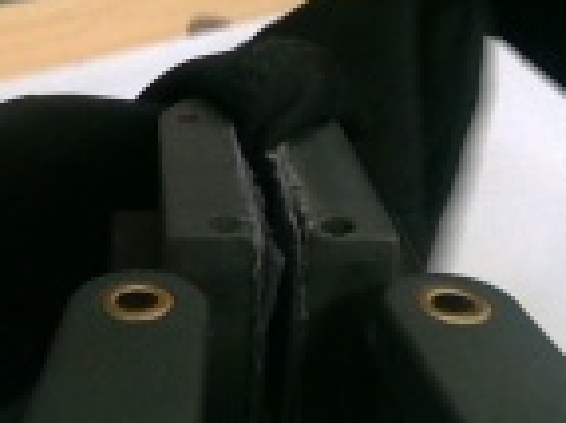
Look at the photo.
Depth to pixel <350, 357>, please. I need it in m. 0.091 m
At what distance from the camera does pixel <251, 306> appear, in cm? 8.7 cm
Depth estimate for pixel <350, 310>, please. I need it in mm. 89 mm
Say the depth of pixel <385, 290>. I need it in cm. 8.2 cm
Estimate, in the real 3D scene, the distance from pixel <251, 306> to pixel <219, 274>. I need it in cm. 0.5 cm
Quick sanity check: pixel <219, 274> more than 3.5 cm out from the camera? yep
